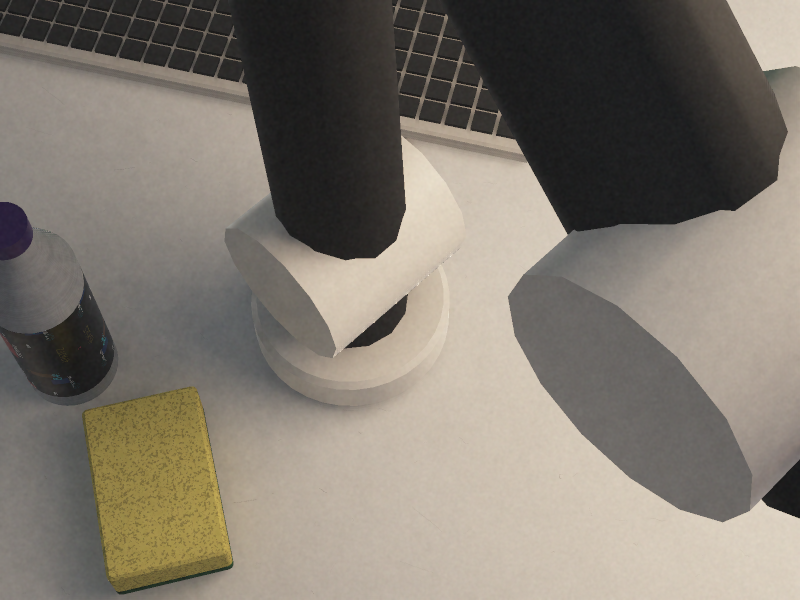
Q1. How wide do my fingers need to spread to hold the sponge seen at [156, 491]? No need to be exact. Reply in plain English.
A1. A gripper closing on the sponge seen at [156, 491] needs an opening of about 8 cm.

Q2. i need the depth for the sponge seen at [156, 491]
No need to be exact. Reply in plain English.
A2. The picture puts the sponge seen at [156, 491] at a depth of 86 cm.

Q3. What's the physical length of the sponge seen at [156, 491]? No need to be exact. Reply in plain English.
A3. Tip to tip, the sponge seen at [156, 491] measures about 12 cm.

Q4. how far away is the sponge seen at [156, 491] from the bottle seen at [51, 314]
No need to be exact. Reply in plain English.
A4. The estimated distance from the sponge seen at [156, 491] to the bottle seen at [51, 314] is 13 cm.

